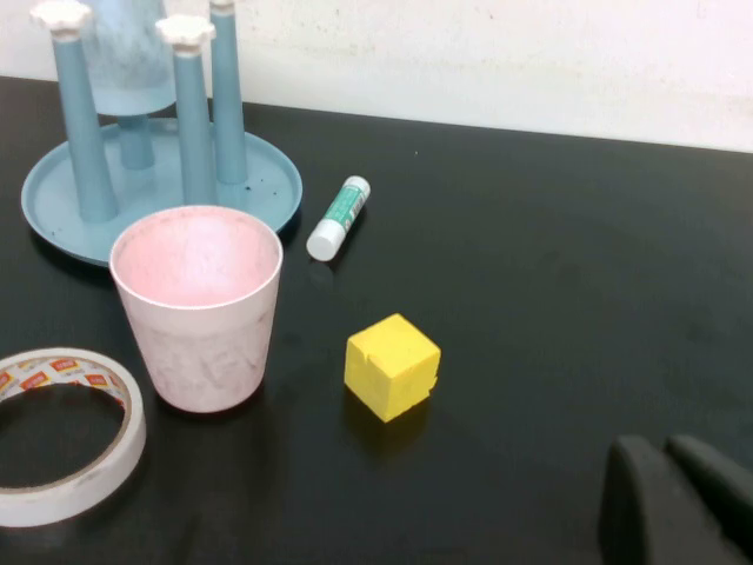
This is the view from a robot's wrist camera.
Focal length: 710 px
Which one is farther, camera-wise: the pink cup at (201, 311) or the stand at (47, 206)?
the stand

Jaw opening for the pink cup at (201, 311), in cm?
6.9 cm

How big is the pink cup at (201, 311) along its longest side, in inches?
4.0 in

